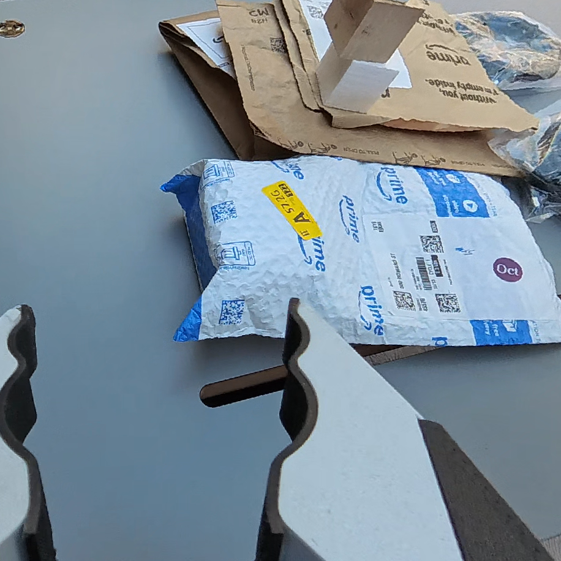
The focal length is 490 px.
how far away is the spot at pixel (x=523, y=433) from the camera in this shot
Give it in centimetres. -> Depth: 43 cm.
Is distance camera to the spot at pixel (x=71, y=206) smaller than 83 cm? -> Yep.
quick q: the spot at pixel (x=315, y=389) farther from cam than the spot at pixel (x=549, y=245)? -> Nope.
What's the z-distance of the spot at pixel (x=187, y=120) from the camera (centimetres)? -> The camera is 56 cm from the spot at pixel (x=187, y=120).
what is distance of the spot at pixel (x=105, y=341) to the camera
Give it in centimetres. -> I'd say 39 cm.
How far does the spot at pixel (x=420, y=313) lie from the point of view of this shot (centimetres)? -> Around 44 cm.
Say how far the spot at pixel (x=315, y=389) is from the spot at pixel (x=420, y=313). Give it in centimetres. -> 36 cm or so.
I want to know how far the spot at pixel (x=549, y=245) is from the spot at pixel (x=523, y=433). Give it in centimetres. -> approx 21 cm
